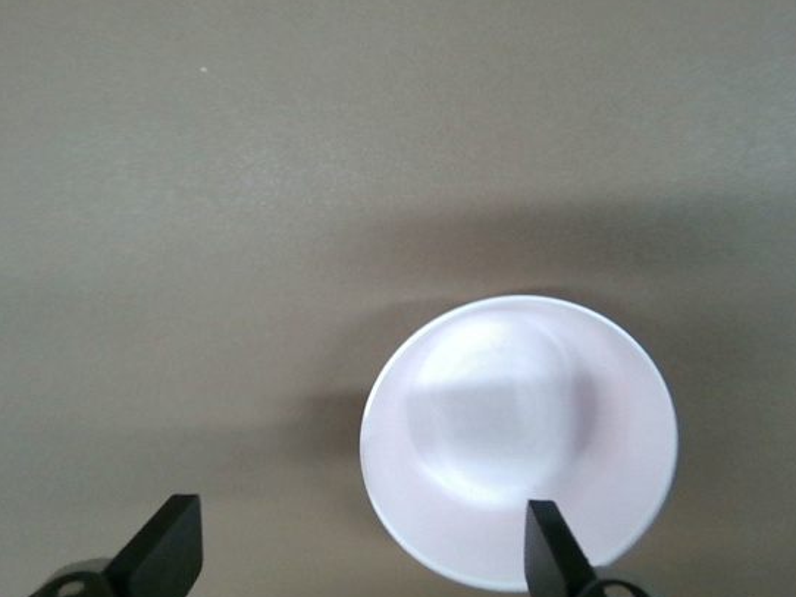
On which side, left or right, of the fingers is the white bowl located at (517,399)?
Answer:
Right.
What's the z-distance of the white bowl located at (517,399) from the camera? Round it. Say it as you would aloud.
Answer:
Twenty-six centimetres.
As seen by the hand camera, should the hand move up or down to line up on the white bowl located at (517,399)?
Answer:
Up.
